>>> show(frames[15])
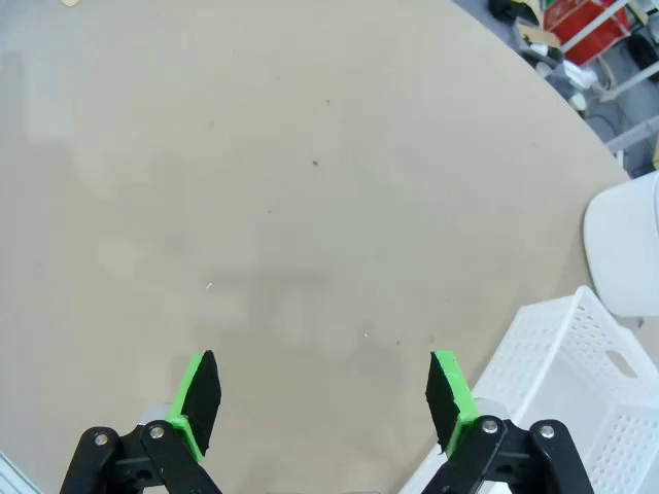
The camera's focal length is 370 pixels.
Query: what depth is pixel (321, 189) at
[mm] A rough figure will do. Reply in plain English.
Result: Roughly 262 millimeters from the viewpoint.
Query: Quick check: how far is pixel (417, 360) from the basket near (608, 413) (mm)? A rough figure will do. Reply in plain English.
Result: Around 243 millimeters, point to point.
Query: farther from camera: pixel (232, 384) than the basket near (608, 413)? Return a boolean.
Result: False
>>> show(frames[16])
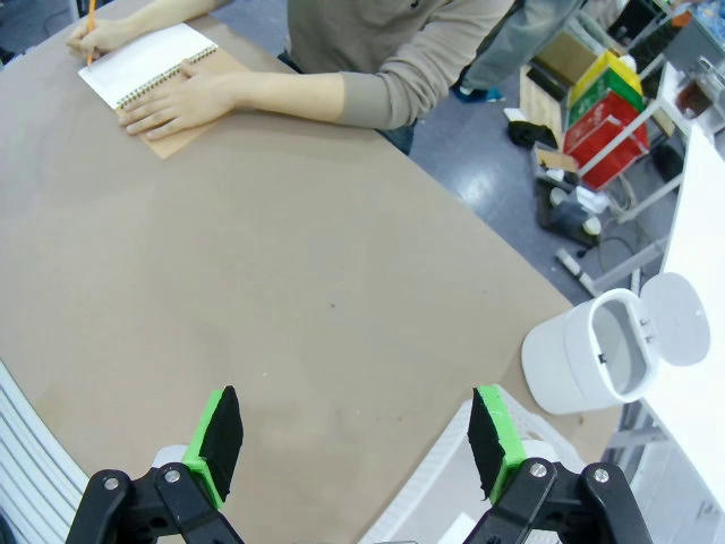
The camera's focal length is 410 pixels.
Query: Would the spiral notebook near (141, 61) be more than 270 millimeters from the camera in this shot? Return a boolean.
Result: True
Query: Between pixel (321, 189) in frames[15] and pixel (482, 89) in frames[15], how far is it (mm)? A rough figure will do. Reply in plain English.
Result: 187 millimeters or so.
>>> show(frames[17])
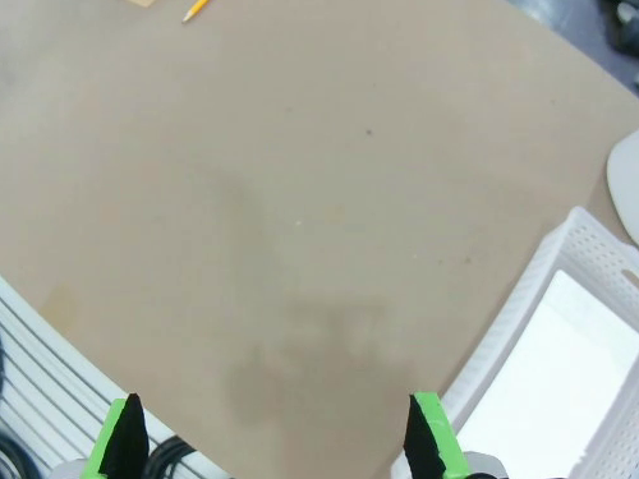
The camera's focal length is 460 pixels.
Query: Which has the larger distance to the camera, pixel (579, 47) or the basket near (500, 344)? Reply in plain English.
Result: pixel (579, 47)
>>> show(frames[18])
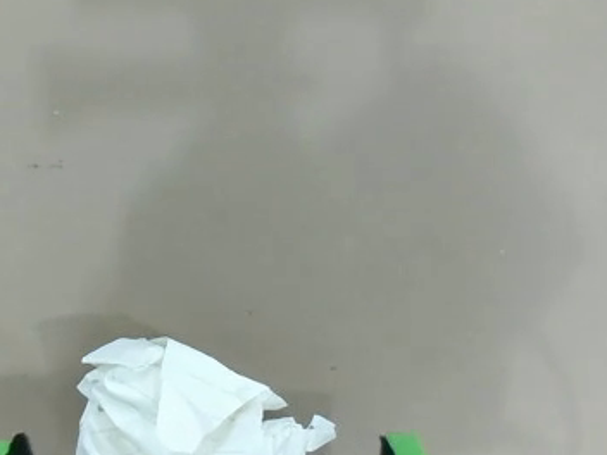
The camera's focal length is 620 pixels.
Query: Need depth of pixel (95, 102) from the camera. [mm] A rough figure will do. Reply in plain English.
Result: 133 millimeters from the camera.
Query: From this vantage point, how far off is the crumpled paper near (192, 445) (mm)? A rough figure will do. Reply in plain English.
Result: 124 millimeters.
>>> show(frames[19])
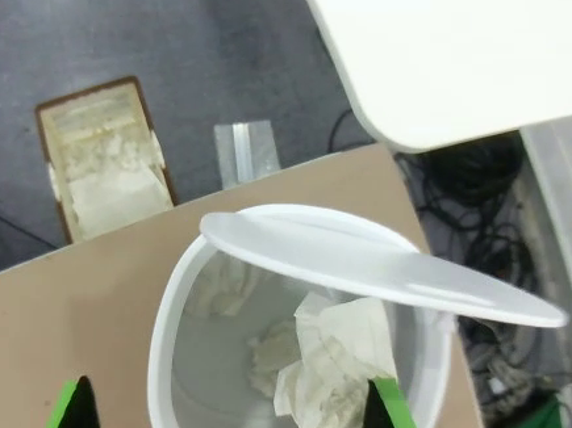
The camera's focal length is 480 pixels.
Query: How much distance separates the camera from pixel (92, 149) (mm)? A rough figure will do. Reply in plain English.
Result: Approximately 1094 millimeters.
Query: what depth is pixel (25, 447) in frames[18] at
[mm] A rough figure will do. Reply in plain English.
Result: That's 128 millimeters.
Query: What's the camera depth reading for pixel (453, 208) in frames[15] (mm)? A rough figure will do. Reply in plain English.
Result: Roughly 280 millimeters from the viewpoint.
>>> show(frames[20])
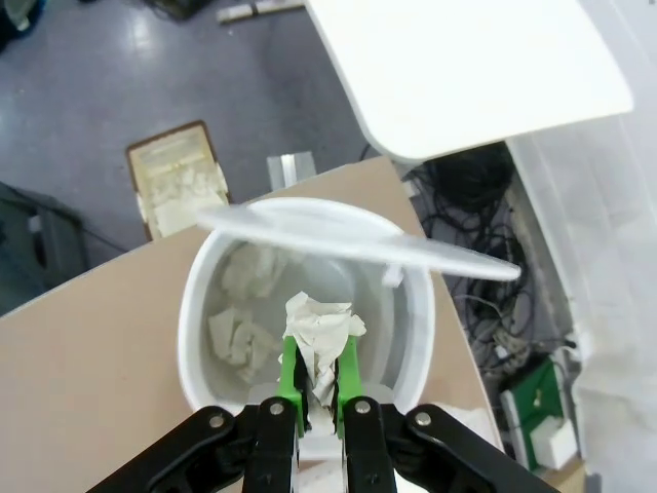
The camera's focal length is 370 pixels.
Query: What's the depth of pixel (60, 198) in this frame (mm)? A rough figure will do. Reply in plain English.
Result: 1035 millimeters or so.
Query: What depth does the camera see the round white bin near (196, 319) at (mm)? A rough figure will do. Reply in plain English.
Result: Approximately 174 millimeters.
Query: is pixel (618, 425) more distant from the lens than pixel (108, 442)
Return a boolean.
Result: True
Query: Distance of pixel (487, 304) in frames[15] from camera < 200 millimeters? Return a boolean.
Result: False
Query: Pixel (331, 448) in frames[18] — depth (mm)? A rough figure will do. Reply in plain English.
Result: The camera is 161 millimeters from pixel (331, 448) in frames[18].
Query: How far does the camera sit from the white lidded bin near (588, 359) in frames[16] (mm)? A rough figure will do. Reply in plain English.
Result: 403 millimeters or so.
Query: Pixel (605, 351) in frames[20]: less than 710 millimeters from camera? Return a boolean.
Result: False
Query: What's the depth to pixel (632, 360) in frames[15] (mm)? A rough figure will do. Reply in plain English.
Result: The camera is 225 millimeters from pixel (632, 360) in frames[15].
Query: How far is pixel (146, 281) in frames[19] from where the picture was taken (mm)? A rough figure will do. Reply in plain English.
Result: It's about 313 millimeters away.
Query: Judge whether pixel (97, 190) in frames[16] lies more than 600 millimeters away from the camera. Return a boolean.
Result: False
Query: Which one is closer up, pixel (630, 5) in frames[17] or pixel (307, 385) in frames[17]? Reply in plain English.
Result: The nearer one is pixel (307, 385) in frames[17].
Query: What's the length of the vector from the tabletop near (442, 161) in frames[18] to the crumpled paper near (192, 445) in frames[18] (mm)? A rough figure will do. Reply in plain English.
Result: Straight line: 86 millimeters.
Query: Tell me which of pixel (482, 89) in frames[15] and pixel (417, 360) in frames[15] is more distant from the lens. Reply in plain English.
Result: Farther: pixel (482, 89) in frames[15]
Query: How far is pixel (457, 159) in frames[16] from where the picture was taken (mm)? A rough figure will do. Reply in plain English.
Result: I'd say 1805 millimeters.
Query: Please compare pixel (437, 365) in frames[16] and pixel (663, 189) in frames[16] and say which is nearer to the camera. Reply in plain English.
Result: Pixel (437, 365) in frames[16], I think.
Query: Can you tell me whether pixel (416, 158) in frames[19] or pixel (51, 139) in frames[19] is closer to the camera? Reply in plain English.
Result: Pixel (51, 139) in frames[19].
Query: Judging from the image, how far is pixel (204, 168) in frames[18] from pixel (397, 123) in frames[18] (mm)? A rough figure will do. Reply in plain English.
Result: Just about 45 millimeters.
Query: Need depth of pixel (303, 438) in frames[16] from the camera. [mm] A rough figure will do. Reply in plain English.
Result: Around 423 millimeters.
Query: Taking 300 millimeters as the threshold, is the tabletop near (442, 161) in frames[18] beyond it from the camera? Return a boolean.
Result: False
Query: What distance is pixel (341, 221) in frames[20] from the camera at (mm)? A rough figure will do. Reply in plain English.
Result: It's 192 millimeters away.
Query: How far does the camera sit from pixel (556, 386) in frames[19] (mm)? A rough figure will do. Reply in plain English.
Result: The depth is 1305 millimeters.
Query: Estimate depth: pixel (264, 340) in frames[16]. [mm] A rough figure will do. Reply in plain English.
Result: It's 451 millimeters away.
